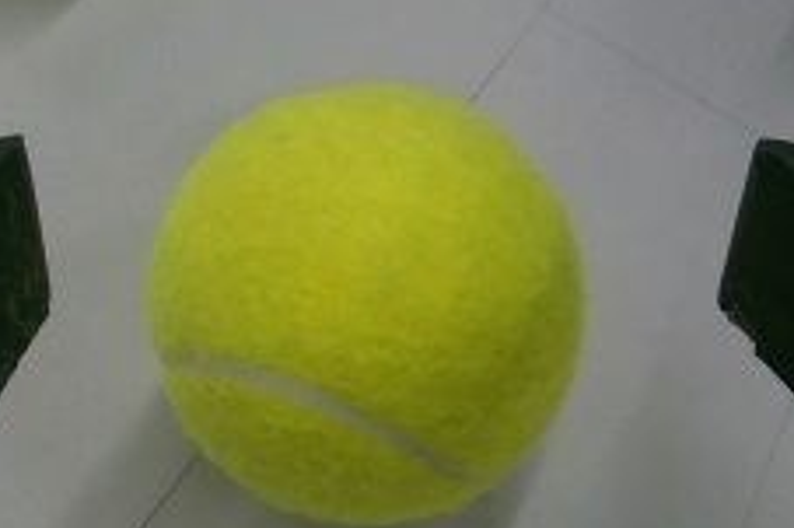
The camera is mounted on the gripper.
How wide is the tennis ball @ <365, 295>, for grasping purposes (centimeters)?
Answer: 6.0 cm
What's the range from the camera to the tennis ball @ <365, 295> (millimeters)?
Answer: 88 mm
